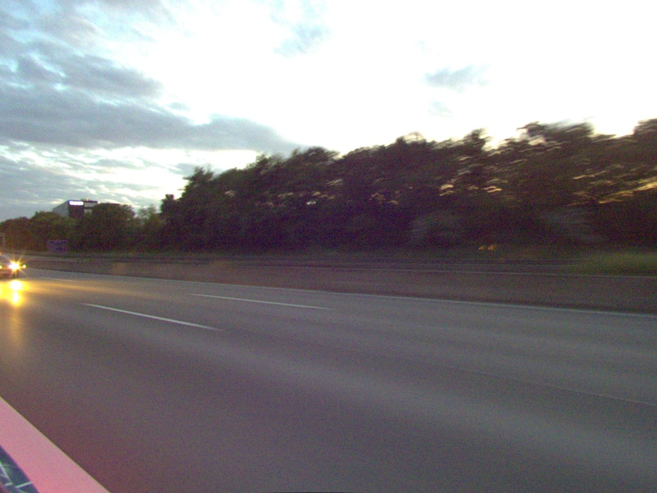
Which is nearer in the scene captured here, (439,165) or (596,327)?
(596,327)

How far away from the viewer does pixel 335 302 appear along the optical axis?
12.2 m

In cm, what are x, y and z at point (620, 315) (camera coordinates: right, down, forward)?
(657, 151, 946)

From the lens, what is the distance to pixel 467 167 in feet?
138

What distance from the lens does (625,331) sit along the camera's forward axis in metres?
7.41

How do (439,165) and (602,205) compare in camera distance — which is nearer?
(602,205)

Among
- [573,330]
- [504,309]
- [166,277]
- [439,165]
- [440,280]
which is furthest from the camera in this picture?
[439,165]

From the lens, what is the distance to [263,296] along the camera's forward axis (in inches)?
556

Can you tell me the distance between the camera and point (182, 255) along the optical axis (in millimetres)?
66738

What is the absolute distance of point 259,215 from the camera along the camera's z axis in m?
56.1

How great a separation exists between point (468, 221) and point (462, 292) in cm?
2830

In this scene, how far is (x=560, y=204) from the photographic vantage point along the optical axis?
35.2 m

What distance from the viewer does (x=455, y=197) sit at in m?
42.2

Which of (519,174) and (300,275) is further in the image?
(519,174)

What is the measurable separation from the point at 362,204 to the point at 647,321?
37.1m

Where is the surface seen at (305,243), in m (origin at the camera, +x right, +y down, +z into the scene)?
(-3.03, -0.46, 52.63)

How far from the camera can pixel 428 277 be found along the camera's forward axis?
44.5 ft

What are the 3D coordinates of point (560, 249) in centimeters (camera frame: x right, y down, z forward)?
(1823, 21, 3290)

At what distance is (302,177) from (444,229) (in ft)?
70.2

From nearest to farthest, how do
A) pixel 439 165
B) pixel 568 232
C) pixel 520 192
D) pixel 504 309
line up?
pixel 504 309 < pixel 568 232 < pixel 520 192 < pixel 439 165

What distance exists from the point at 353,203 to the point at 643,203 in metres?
25.2

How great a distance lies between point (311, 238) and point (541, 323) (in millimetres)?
43647

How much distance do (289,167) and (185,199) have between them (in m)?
21.2
